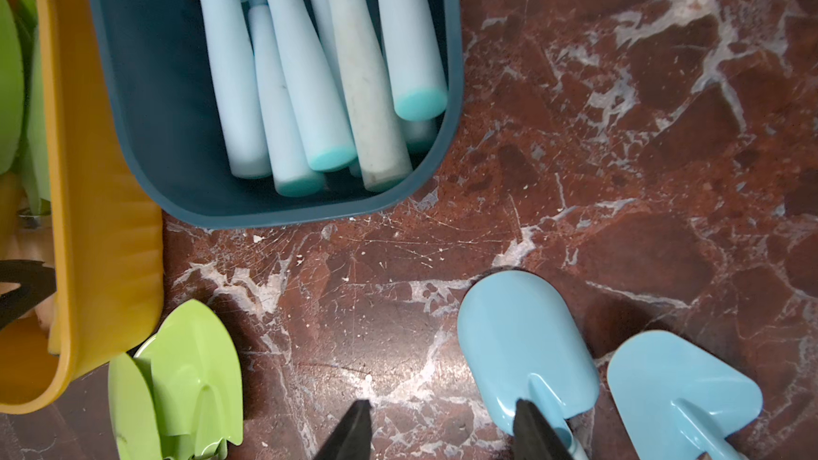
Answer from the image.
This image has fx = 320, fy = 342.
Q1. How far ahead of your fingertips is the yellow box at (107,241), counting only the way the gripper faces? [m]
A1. 0.10 m.

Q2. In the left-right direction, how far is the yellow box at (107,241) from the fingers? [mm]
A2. Left 203 mm.

